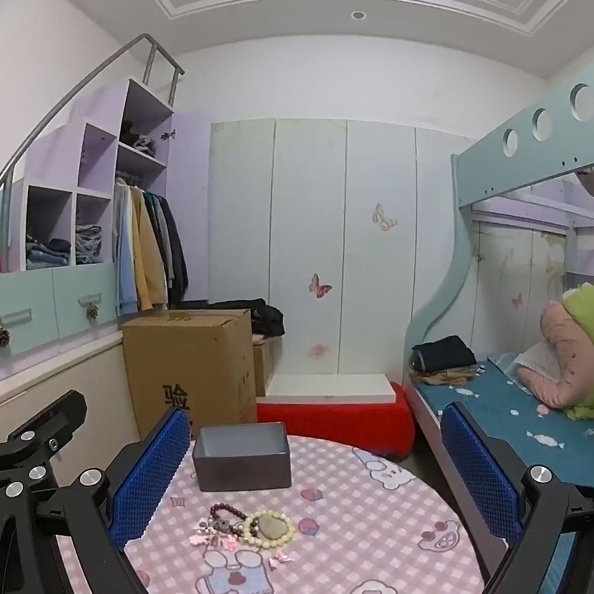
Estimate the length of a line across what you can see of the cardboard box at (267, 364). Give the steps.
Physical span ≈ 25.7 cm
Opposite edges: (267, 338), (267, 388)
Span in the image = 388 - 338 = 50 px
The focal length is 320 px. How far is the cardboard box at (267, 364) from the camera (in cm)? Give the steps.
Depth = focal length * physical span / span in the image = 320 * 25.7 / 50 = 164.5 cm
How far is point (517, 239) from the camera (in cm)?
159.9
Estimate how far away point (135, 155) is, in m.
1.221
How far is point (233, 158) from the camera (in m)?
1.598
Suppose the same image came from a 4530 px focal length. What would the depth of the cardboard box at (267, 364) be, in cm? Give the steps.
Depth = focal length * physical span / span in the image = 4530 * 25.7 / 50 = 2328.4 cm
